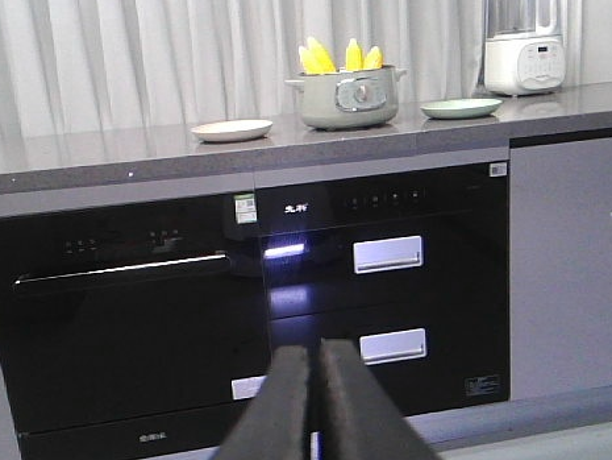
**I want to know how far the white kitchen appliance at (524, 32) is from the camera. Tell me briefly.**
The white kitchen appliance at (524, 32) sits 189.8 centimetres from the camera.

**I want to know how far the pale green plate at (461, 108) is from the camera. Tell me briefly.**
The pale green plate at (461, 108) sits 152.3 centimetres from the camera.

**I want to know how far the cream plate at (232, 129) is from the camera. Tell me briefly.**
The cream plate at (232, 129) sits 160.9 centimetres from the camera.

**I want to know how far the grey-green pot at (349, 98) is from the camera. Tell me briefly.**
The grey-green pot at (349, 98) sits 147.2 centimetres from the camera.

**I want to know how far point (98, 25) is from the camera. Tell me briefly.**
Point (98, 25) sits 187.5 centimetres from the camera.

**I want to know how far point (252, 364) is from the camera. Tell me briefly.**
Point (252, 364) sits 153.0 centimetres from the camera.

